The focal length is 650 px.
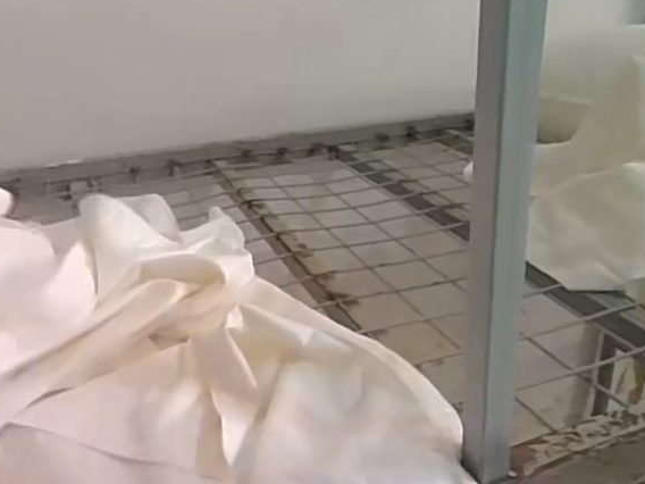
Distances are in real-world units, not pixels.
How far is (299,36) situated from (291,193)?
25.84 inches

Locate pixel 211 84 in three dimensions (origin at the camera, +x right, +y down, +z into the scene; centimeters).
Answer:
(-25.2, -36.0, 155.8)

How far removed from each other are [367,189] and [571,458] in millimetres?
622

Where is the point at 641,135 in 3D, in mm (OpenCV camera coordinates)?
(361, -120, 721)

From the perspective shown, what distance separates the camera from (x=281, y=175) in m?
1.03

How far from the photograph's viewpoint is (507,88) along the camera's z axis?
27.0 centimetres

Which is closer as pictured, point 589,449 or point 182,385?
point 589,449

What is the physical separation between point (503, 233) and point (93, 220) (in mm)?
427

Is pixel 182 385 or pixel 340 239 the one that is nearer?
pixel 182 385

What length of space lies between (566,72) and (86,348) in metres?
0.76

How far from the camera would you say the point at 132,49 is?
1.51 meters

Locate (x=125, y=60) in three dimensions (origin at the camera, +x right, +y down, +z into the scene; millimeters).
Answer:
(-437, -401, 1526)

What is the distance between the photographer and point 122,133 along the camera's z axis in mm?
1592

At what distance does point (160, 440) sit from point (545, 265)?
417mm

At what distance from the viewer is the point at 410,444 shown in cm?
36.2

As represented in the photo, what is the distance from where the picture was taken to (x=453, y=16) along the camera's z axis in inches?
47.32

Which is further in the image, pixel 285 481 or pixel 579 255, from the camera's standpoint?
pixel 579 255

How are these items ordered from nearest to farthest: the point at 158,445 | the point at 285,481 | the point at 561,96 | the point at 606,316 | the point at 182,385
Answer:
the point at 285,481
the point at 158,445
the point at 182,385
the point at 606,316
the point at 561,96

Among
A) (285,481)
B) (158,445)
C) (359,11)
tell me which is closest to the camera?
(285,481)

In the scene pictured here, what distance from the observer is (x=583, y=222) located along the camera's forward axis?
64.4cm

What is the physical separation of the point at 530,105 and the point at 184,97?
138.4 centimetres

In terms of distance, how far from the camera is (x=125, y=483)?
375 millimetres

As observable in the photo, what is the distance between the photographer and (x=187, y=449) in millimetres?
397
